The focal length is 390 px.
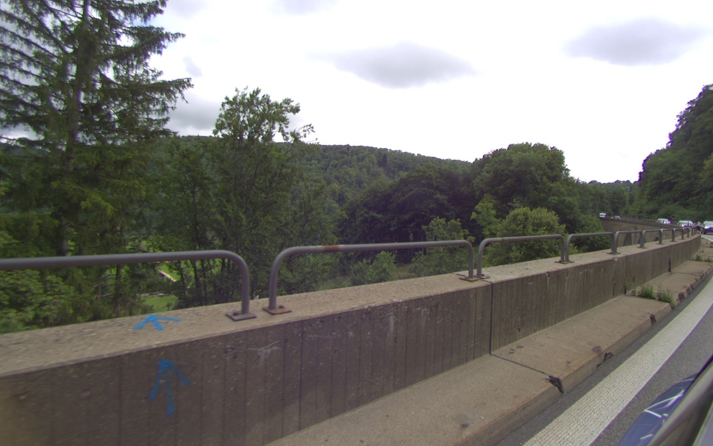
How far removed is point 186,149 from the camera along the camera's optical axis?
21.3 m

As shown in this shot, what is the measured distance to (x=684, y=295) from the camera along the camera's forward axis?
7.67m

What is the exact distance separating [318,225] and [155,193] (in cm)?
919

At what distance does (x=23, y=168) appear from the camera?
464 inches

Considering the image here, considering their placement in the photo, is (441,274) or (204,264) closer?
(204,264)

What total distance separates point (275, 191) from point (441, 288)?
2243 cm

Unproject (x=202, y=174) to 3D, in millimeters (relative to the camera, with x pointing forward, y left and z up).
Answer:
(22374, 9005, 2717)

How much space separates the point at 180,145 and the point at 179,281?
779cm

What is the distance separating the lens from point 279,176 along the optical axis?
71.0ft

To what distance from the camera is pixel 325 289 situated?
22314 millimetres

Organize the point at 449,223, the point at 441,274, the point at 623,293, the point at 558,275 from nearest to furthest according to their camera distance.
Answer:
the point at 558,275 < the point at 623,293 < the point at 441,274 < the point at 449,223

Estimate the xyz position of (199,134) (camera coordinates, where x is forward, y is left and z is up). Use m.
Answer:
(22.33, 9.15, 4.94)

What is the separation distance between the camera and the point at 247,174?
23.9 meters

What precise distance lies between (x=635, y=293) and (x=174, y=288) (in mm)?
18210

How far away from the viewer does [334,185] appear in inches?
959

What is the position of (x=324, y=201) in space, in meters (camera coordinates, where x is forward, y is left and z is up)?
(24.08, 1.99, 1.26)

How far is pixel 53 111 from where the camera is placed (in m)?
11.7

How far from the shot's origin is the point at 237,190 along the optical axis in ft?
69.0

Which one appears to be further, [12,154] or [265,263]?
[265,263]

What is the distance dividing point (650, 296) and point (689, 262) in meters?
8.21

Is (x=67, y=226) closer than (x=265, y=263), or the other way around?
(x=67, y=226)

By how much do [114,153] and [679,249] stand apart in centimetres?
1869

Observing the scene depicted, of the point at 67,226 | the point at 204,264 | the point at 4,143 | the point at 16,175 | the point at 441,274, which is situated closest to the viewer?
the point at 16,175
